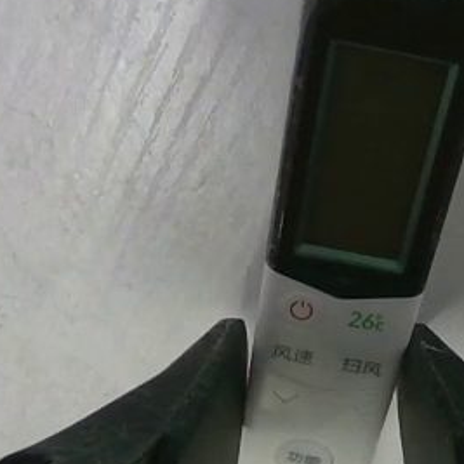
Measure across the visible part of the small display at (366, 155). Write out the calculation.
True span ≈ 1.9 cm
Opposite edges: (314, 146), (430, 168)
Span in pixels = √((430 - 314)² + (168 - 146)²) = 118 px
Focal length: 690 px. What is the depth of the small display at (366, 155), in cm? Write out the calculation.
Distance from the camera = focal length · true span / span in pixels = 690 · 1.9 / 118 = 11.1 cm
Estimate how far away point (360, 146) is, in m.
0.107
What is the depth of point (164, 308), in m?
0.158
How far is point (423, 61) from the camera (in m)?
0.099
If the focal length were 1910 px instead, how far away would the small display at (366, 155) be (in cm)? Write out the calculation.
Distance from the camera = focal length · true span / span in pixels = 1910 · 1.9 / 118 = 30.8 cm
